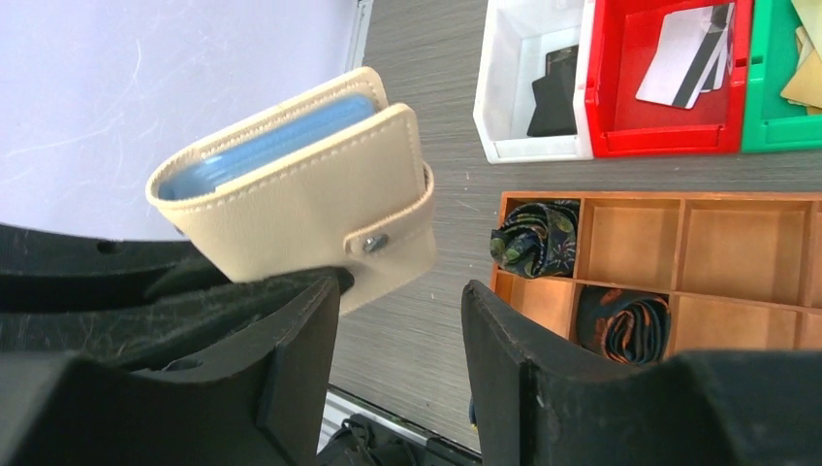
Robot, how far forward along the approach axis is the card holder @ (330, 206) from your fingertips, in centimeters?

1.2 cm more.

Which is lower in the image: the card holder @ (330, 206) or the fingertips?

In the image, the fingertips appear lower than the card holder @ (330, 206).

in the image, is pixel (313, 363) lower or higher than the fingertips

In the image, pixel (313, 363) appears lower than the fingertips.

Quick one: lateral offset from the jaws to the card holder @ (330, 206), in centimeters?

It's 2.1 cm to the left.

